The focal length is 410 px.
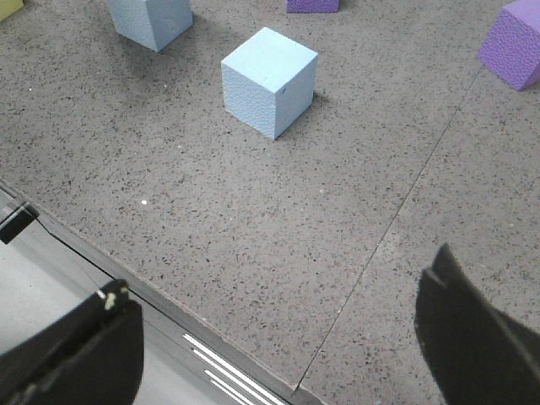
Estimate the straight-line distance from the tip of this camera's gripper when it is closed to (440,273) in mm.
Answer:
44

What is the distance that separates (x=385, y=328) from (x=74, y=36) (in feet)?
1.401

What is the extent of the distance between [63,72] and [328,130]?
274mm

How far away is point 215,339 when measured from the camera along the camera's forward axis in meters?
0.306

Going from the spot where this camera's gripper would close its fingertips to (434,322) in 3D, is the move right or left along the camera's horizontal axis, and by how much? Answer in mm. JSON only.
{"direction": "right", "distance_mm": 38}

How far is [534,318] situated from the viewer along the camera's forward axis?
0.971 feet

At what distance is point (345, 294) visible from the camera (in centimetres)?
30.3

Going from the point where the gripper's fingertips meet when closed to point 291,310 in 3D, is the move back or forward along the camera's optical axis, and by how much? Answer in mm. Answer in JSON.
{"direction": "forward", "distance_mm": 179}

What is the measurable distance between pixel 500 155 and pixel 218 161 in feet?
0.831

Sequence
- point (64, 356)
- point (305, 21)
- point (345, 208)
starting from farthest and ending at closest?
point (305, 21) → point (345, 208) → point (64, 356)

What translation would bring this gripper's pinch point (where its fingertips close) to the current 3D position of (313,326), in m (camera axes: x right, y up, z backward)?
(0.029, -0.061, -0.173)

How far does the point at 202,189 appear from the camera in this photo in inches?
13.80

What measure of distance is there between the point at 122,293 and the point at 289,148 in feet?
0.935

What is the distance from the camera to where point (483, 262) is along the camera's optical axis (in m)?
0.318

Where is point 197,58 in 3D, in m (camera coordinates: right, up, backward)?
(-0.073, 0.142, -0.442)

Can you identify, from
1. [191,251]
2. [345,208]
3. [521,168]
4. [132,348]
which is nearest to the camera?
[132,348]

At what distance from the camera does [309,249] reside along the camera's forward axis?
32.2 cm

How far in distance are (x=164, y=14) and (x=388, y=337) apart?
36.5 centimetres

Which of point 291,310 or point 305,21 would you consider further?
point 305,21

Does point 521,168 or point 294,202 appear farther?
point 521,168

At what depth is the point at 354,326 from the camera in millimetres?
290

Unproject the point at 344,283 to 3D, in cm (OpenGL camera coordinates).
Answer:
(5.7, -6.7, -30.7)

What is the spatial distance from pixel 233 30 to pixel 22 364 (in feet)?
1.470

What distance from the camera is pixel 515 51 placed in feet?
1.336

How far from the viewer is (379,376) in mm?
273

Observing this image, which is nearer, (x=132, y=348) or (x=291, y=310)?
(x=132, y=348)

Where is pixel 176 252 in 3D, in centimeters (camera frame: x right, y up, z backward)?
(-6.9, -4.6, -31.8)
